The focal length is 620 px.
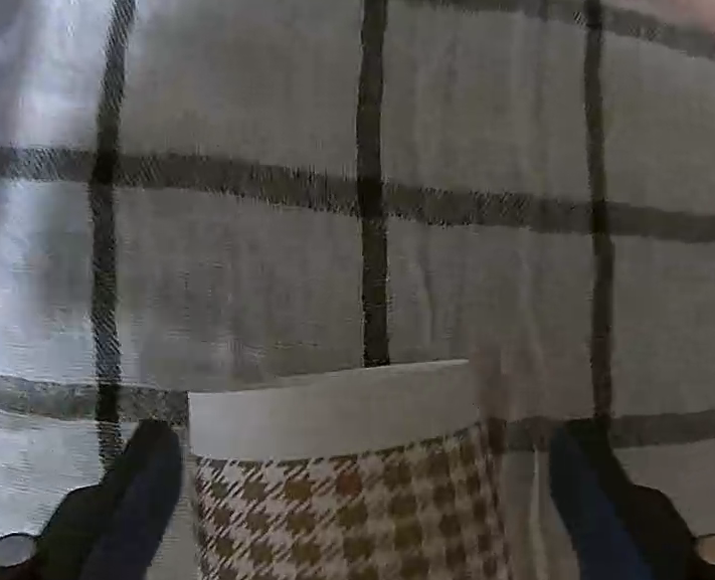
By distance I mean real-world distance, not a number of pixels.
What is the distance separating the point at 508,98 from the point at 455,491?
3.57 inches

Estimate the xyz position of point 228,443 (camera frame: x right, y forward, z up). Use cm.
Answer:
(-1.9, 8.8, -2.3)

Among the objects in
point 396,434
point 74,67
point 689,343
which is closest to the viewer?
point 396,434

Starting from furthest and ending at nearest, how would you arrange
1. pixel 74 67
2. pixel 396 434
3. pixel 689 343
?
pixel 689 343, pixel 74 67, pixel 396 434

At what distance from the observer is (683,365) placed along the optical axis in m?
0.143

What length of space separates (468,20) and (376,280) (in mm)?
65

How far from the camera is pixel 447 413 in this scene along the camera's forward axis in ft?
0.295

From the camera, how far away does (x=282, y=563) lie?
0.268 ft

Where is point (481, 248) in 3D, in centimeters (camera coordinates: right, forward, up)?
(2.8, 13.6, 0.9)

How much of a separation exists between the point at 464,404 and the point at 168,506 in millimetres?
57

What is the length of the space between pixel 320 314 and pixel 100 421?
55 mm

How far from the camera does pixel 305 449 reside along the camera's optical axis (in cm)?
8.3

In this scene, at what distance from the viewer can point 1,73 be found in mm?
121

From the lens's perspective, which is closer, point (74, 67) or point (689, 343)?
point (74, 67)

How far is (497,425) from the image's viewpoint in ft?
0.450

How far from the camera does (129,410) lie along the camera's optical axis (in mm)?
127

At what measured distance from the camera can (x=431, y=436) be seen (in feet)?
0.287

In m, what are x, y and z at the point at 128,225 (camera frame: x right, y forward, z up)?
(-0.049, 0.126, 0.014)

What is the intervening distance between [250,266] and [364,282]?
0.080 feet

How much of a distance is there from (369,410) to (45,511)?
9.2 centimetres

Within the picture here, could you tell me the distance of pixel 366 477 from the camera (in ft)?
0.272

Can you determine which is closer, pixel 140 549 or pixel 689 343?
pixel 140 549

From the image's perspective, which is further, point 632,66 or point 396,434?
point 632,66
